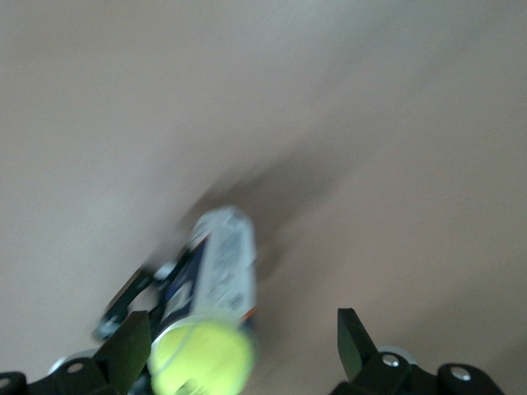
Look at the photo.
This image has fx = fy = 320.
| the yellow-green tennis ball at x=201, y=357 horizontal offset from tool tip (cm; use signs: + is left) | 3.4 |
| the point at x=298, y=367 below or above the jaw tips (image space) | below |
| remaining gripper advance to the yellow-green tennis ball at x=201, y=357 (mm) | 55 |
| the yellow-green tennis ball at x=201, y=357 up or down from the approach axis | down |
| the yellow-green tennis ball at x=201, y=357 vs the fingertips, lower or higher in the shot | lower |
